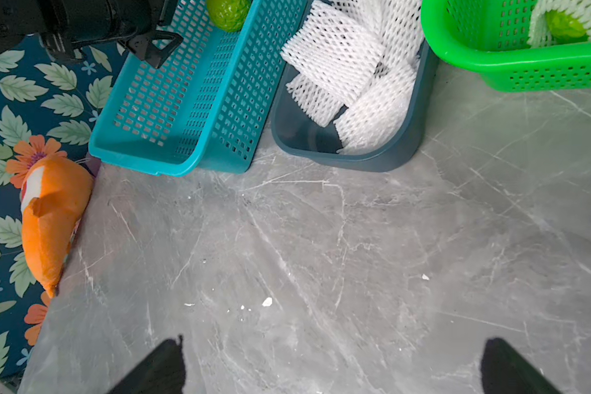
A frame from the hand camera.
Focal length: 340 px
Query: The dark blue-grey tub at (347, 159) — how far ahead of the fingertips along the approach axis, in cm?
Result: Approximately 21.6 centimetres.
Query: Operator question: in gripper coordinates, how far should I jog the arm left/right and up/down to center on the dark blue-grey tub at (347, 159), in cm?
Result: 2.0 centimetres right and 4.5 centimetres down.
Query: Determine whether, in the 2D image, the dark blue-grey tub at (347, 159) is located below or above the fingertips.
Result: Above.
